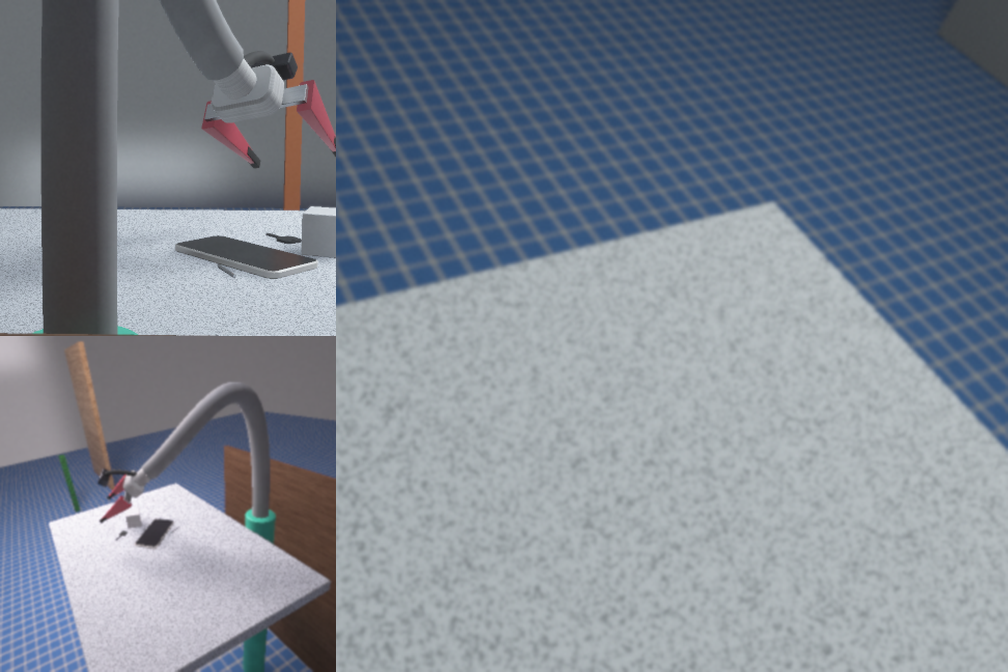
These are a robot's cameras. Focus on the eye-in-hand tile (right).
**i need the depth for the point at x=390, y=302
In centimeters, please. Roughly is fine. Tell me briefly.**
From the lens, the point at x=390, y=302 is about 25 centimeters away.

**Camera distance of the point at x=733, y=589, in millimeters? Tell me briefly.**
The z-distance from the camera to the point at x=733, y=589 is 216 millimeters.

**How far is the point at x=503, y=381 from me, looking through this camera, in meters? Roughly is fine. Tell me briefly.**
The point at x=503, y=381 sits 0.24 meters from the camera.

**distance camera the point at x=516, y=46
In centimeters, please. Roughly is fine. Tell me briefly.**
The camera sees the point at x=516, y=46 at a depth of 190 centimeters.

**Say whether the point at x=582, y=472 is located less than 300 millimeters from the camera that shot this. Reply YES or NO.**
YES

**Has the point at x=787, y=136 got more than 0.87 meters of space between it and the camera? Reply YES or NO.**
YES

